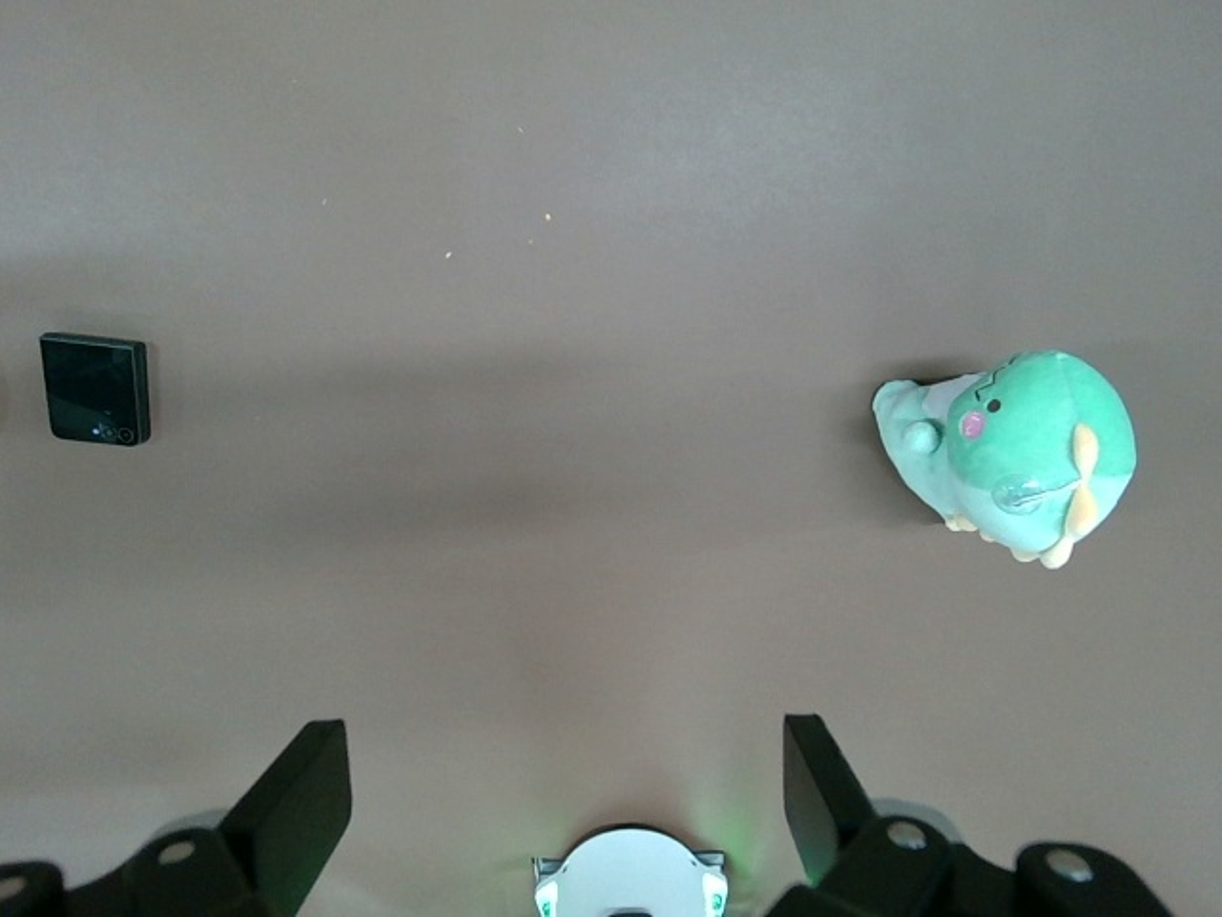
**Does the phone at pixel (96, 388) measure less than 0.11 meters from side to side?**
yes

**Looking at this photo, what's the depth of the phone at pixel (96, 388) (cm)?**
about 57.3 centimeters

